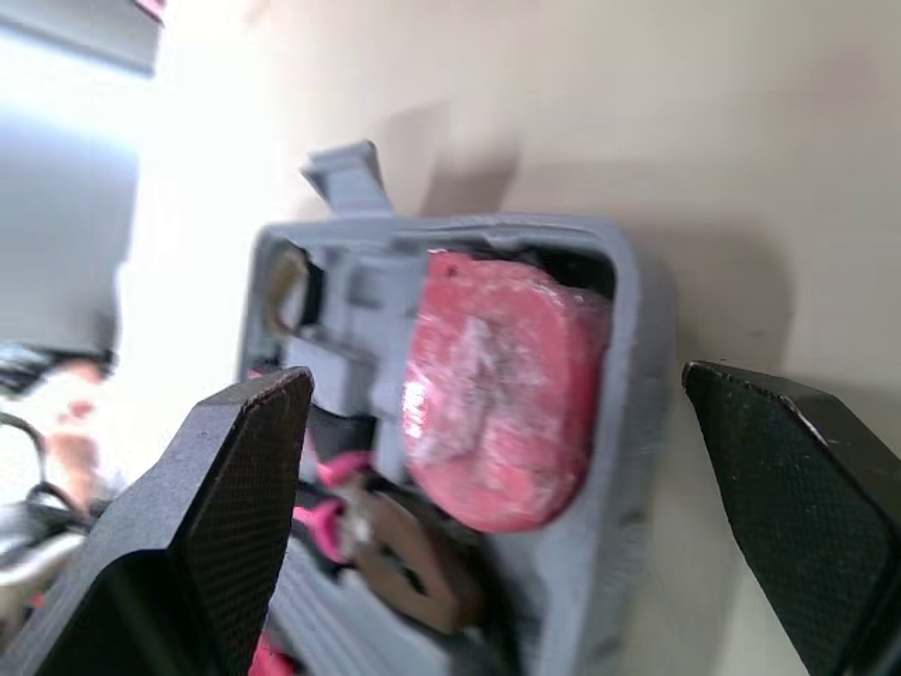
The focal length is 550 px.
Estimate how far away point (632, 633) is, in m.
0.105
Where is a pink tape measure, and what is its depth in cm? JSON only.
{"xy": [493, 410], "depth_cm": 11.1}
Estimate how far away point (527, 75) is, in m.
0.135
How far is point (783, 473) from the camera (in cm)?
7.2
